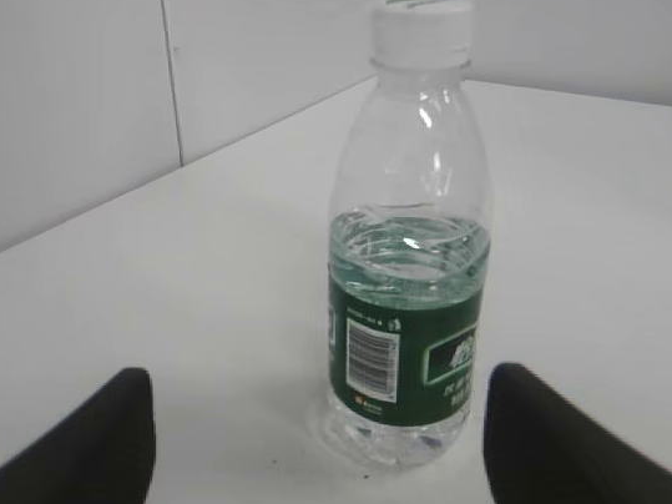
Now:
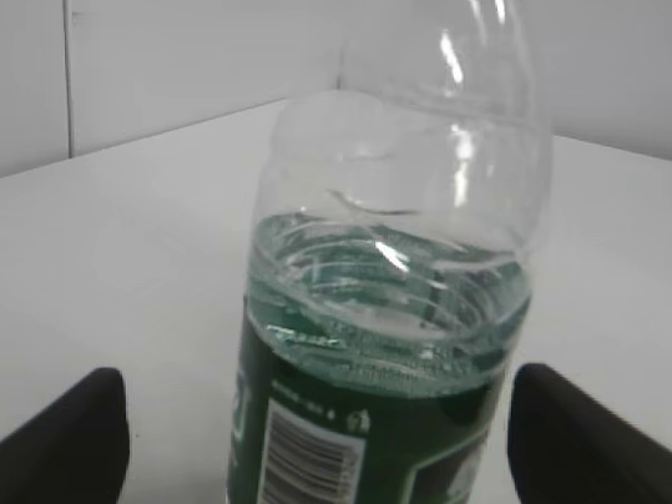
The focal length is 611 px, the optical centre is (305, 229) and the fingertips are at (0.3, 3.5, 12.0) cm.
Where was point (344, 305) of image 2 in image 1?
[384, 265]
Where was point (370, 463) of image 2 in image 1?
[403, 347]
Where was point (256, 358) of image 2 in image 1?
[338, 297]
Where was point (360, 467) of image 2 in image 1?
[398, 349]
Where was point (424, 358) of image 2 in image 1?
[431, 289]
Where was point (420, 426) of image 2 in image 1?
[429, 325]
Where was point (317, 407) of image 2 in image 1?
[372, 319]
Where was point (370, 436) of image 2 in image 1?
[401, 332]
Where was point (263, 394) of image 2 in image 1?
[344, 316]
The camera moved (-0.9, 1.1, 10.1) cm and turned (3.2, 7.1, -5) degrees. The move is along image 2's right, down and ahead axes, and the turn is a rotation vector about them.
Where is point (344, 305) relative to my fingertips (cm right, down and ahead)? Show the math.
Same point in image 1: (384, 265)
Lens distortion: small
With the camera's turn undone = (384, 265) rotated by (-3.2, -7.1, 5) degrees = (303, 302)
Disparity in x = 303 − 344 = -41 px
Pixels from centre = 303 − 305 = -2 px
Depth = (focal length × move right − pixels from centre × move ahead) / disparity = (611 × (-0.9) − (-2) × 10.1) / (-41) = (-549.9 − (-20.2)) / (-41) = -529.7 / (-41) = 12.9 cm
Right of the camera = (x − centre x) × depth / focal length = (344 − 305) × 12.9 / 611 = 0.8 cm
Down from the camera = (y − centre y) × depth / focal length = (305 − 229) × 12.9 / 611 = 1.6 cm
From the fingertips = (right, down, depth) − fingertips = (0.8, 1.6, 12.9) − (0.3, 3.5, 12.0) = (0.5, -1.9, 0.9) cm
Would closing now pinch that exact spot? no
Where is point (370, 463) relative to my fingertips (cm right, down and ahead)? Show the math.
Same point in image 1: (403, 347)
Lens distortion: small
With the camera's turn undone = (403, 347) rotated by (-3.2, -7.1, 5) degrees = (315, 386)
Disparity in y = 386 − 463 = -77 px
Pixels from centre = 386 − 229 = 157 px
Depth = (focal length × move down − pixels from centre × move ahead) / disparity = (611 × 1.1 − 157 × 10.1) / (-77) = (672.1 − 1585.7) / (-77) = -913.6 / (-77) = 11.9 cm
Right of the camera = (x − centre x) × depth / focal length = (370 − 305) × 11.9 / 611 = 1.3 cm
Down from the camera = (y − centre y) × depth / focal length = (463 − 229) × 11.9 / 611 = 4.6 cm
From the fingertips = (right, down, depth) − fingertips = (1.3, 4.6, 11.9) − (0.3, 3.5, 12.0) = (1.0, 1.1, -0.1) cm
Would closing now pinch that exact spot? yes
